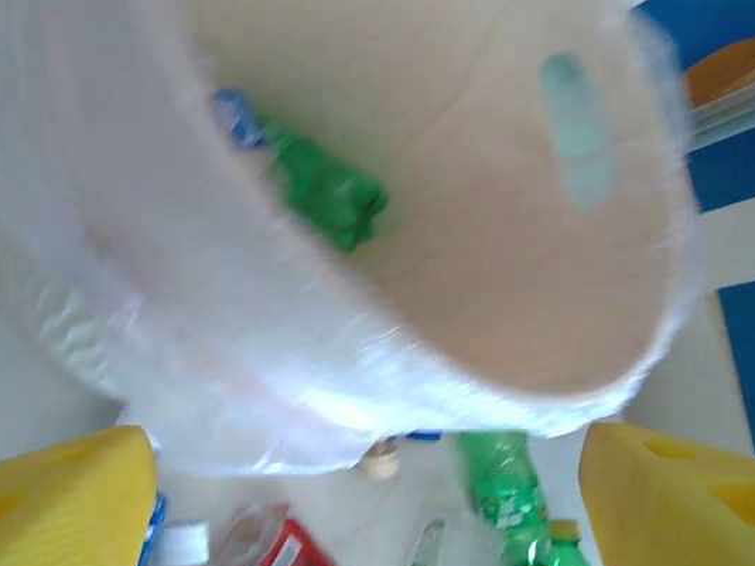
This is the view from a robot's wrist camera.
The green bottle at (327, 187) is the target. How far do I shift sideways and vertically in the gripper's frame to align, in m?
The gripper should go 0.024 m to the left and 0.054 m down.
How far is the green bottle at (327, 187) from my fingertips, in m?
That's about 0.291 m.
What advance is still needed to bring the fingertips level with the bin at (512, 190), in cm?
The bin at (512, 190): 23.3 cm.
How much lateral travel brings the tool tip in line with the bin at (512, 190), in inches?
My estimate is 3.4 in to the right.
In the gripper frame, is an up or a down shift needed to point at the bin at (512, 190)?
In the end effector's frame, the vertical direction toward the bin at (512, 190) is down.
